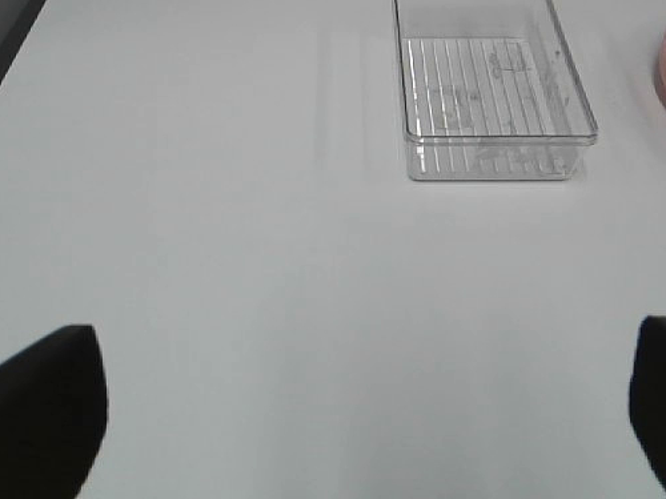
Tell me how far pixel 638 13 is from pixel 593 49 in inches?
3.08

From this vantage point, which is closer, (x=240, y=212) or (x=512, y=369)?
(x=512, y=369)

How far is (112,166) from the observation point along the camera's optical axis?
19.25 inches

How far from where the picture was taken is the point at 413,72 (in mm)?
555

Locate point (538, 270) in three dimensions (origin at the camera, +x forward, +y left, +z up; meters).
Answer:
(0.428, -0.135, -0.014)

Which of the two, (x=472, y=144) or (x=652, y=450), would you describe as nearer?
(x=652, y=450)

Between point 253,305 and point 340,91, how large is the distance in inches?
8.38

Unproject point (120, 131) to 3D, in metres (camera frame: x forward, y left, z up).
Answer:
(0.512, 0.163, 0.092)

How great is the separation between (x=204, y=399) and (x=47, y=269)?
0.143 m

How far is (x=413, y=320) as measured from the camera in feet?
1.337

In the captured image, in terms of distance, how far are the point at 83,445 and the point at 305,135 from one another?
1.345 ft

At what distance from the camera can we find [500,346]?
0.396 meters

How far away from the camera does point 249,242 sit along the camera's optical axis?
446mm

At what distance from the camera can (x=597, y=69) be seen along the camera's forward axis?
1.804 ft

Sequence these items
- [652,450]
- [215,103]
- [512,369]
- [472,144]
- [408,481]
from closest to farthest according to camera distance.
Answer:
[652,450]
[408,481]
[512,369]
[472,144]
[215,103]

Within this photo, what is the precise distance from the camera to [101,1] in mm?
617

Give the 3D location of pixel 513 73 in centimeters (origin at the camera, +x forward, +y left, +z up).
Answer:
(55.1, -15.6, 15.1)

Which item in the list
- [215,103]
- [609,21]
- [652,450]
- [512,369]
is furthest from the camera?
[609,21]

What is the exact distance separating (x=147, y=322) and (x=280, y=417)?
0.103 meters

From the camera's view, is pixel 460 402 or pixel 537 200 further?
pixel 537 200

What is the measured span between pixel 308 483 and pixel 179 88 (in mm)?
335

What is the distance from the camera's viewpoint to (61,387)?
0.108 metres

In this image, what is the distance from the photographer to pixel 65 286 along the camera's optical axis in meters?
0.428
